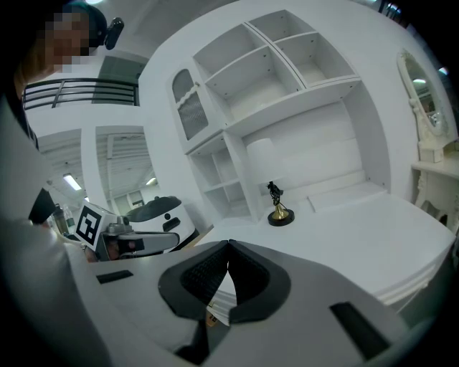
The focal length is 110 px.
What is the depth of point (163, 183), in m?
1.409
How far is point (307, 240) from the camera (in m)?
0.300
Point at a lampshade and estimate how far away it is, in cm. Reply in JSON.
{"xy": [267, 166], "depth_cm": 41.9}
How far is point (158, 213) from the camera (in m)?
0.732
